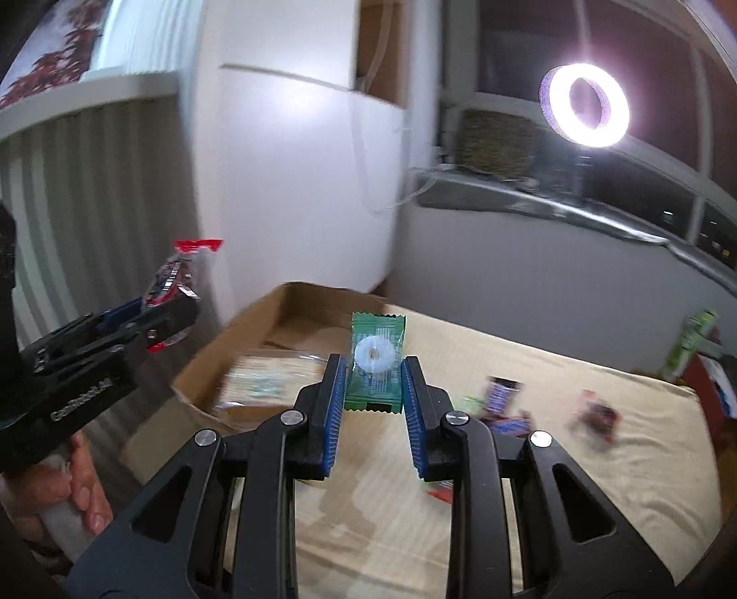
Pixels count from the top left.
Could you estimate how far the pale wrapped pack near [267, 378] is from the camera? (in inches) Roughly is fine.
roughly 11 in
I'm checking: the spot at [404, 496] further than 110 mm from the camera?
yes
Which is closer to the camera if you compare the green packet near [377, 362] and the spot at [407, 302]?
the green packet near [377, 362]
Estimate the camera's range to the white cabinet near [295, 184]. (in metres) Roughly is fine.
roughly 0.42 m
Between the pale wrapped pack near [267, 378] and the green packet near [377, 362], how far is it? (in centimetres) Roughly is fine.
roughly 20 cm
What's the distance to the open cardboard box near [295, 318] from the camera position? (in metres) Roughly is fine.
roughly 0.43 m
